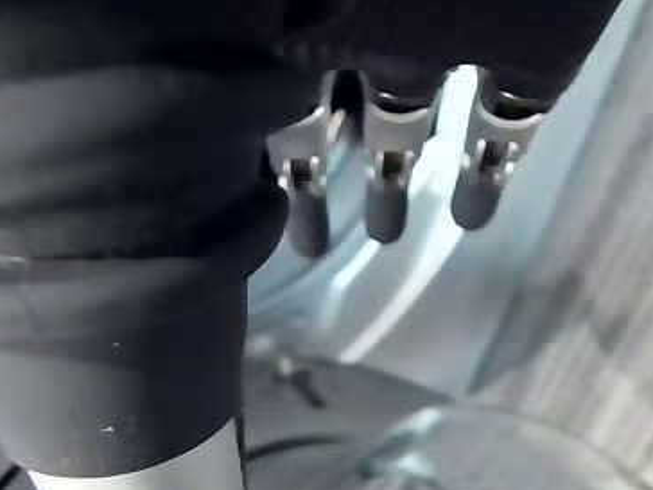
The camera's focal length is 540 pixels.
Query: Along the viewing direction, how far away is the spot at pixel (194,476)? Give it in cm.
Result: 6.4 cm.
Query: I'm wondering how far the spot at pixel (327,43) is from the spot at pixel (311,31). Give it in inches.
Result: 0.4 in
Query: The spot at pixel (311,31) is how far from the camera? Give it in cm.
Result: About 6.6 cm.
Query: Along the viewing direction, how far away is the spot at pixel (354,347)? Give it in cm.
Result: About 38.8 cm from the camera.
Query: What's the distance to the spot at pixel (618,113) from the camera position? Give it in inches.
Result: Maybe 22.1 in.
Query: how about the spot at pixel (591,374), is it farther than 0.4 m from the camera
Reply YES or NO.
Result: YES
